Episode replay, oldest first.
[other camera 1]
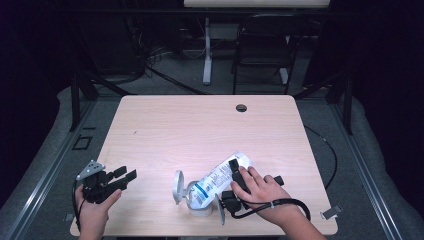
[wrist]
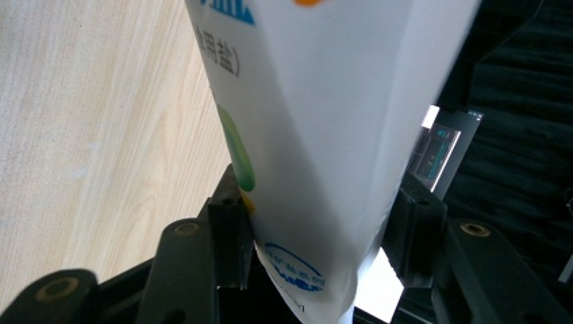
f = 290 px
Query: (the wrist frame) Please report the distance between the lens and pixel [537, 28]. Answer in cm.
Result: Approx. 157.9 cm
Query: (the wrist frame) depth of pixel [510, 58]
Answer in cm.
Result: Approx. 165.5 cm
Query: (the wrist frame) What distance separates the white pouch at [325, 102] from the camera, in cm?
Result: Approx. 5.2 cm
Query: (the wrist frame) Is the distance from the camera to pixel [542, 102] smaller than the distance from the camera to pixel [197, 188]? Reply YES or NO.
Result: NO
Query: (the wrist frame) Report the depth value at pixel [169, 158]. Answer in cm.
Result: Approx. 25.9 cm
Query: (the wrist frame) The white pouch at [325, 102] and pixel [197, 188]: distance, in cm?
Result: Approx. 29.6 cm
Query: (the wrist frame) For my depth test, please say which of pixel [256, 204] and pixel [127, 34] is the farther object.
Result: Pixel [127, 34]
